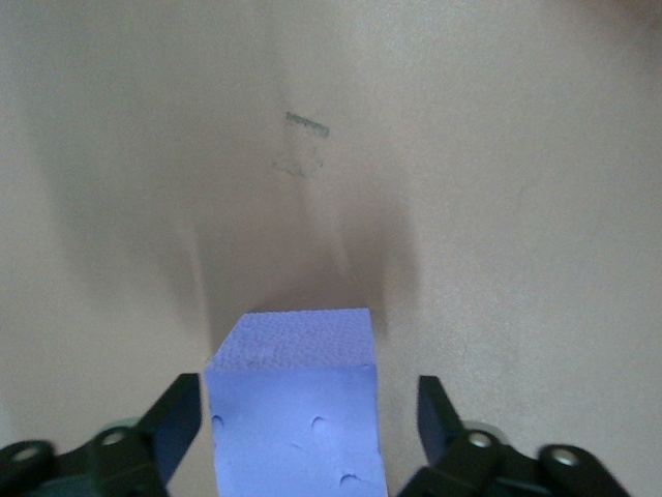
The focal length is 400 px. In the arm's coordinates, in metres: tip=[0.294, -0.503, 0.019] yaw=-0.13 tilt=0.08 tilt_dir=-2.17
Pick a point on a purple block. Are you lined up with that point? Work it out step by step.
Purple block: at (294, 409)
Going straight down, the gripper lands at: (309, 404)
Error right in the picture ~ -0.001 m
Error up in the picture ~ 0.017 m
Picture right, in the arm's axes = (cos(yaw), sin(yaw)) = (cos(-0.13), sin(-0.13)) = (0.992, -0.130)
Picture up, in the arm's axes = (-sin(yaw), cos(yaw)) = (0.130, 0.992)
Move = error right * picture right + error up * picture up = -0.001 * (0.992, -0.130) + 0.017 * (0.130, 0.992) = (0.001, 0.017) m
New position = tip + move = (0.294, -0.503) + (0.001, 0.017) = (0.295, -0.486) m
Length of the move = sqrt(0.001**2 + 0.017**2) = 0.017 m
Lined up (within 0.02 m)? 0.017 < 0.02, so yes
